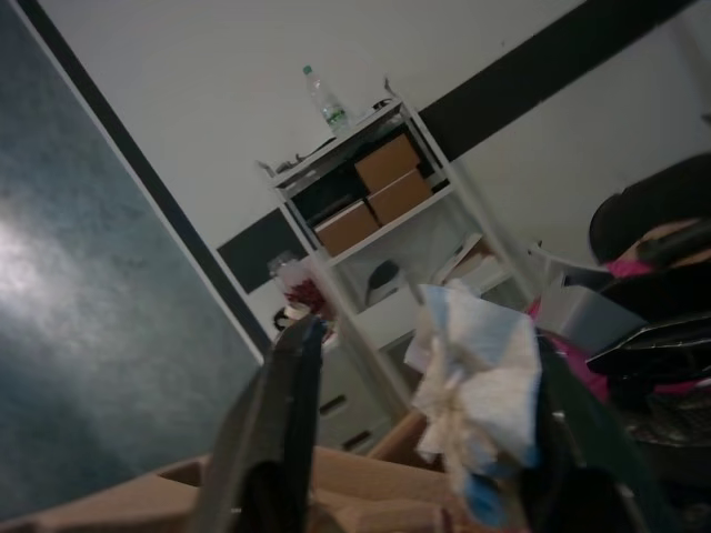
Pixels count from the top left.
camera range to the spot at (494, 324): 8.9 centimeters
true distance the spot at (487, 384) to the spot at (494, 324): 1.3 centimeters
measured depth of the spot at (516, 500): 7.5 centimeters
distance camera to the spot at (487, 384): 8.1 centimeters
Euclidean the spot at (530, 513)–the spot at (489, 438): 1.3 centimeters
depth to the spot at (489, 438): 7.5 centimeters
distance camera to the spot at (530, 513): 7.2 centimeters
